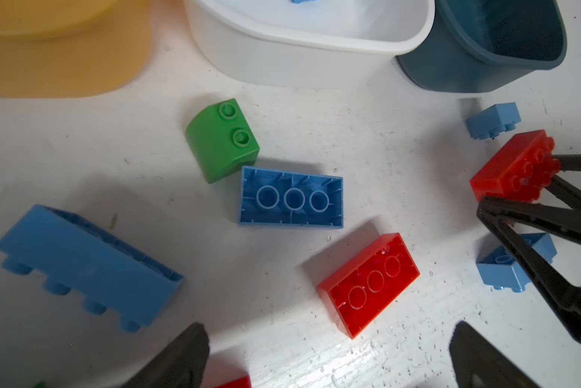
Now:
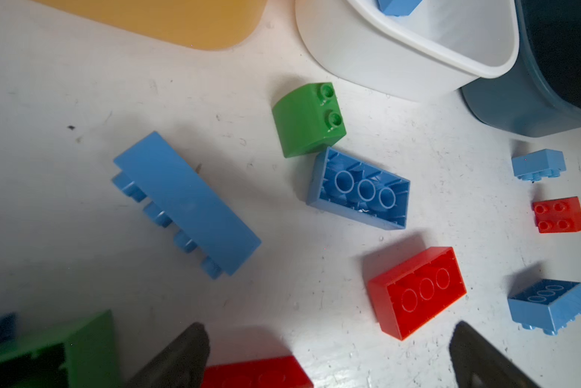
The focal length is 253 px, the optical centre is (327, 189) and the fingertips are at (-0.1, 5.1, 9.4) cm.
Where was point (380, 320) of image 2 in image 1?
[334, 320]
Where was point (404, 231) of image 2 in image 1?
[351, 225]
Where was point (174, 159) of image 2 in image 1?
[62, 228]
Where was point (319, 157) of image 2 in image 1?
[241, 176]
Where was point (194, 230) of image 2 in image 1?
[100, 294]
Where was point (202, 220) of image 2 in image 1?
[106, 281]
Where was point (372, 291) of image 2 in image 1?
[322, 295]
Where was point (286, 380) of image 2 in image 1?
out of view
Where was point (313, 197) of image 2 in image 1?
[238, 220]
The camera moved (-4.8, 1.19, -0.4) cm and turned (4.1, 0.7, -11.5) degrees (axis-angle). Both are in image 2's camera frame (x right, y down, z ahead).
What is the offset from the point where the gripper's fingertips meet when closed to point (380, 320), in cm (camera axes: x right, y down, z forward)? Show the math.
Same point in image 1: (334, 320)
Lens distortion: small
Without the rotation = (334, 320) rotated by (-4.1, -0.7, 11.5) degrees = (302, 342)
Shift in x = 302 - 380 = -78 px
Pixels from centre = 302 - 327 = -25 px
Depth = (focal length · move right - pixels from centre · move ahead) / shift = (253 · (-4.8) - (-25) · (-0.4)) / (-78) = (-1214.4 - 10) / (-78) = -1224.4 / (-78) = 15.7 cm
Right of the camera ≈ 3.3 cm
Down from the camera ≈ 7.6 cm
From the fingertips = (right, down, depth) - fingertips = (3.3, 7.6, 15.7) - (-0.1, 5.1, 9.4) = (3.4, 2.5, 6.3) cm
Would the fingertips close on that exact spot? no
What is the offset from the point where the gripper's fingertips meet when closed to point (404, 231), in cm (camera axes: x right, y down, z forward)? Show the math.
Same point in image 1: (351, 225)
Lens distortion: small
Without the rotation = (351, 225) rotated by (-4.1, -0.7, 11.5) degrees = (339, 247)
Shift in x = 339 - 404 = -65 px
Pixels from centre = 339 - 327 = 12 px
Depth = (focal length · move right - pixels from centre · move ahead) / shift = (253 · (-4.8) - 12 · (-0.4)) / (-65) = (-1214.4 - (-4.8)) / (-65) = -1209.6 / (-65) = 18.6 cm
Right of the camera ≈ 5.6 cm
Down from the camera ≈ 2.9 cm
From the fingertips = (right, down, depth) - fingertips = (5.6, 2.9, 18.6) - (-0.1, 5.1, 9.4) = (5.7, -2.2, 9.2) cm
Would the fingertips close on that exact spot? no
